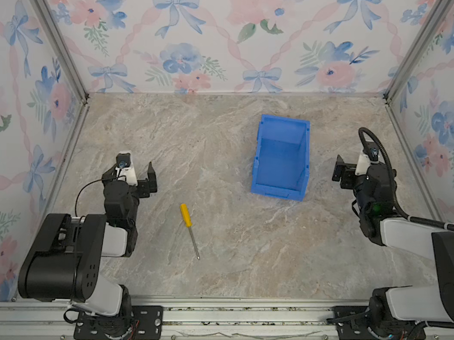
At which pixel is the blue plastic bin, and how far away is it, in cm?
(283, 150), 106.4 cm
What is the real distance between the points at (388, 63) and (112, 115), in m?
1.01
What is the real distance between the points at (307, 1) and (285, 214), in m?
0.64
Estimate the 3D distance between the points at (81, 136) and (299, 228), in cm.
77.7
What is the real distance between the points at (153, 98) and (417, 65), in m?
0.94
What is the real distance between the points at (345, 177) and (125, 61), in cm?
81.7
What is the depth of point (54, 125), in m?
1.08
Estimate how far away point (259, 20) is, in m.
1.02
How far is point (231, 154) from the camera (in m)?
1.06
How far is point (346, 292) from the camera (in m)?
0.80
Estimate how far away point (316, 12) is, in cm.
100.7
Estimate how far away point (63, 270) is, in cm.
44.6
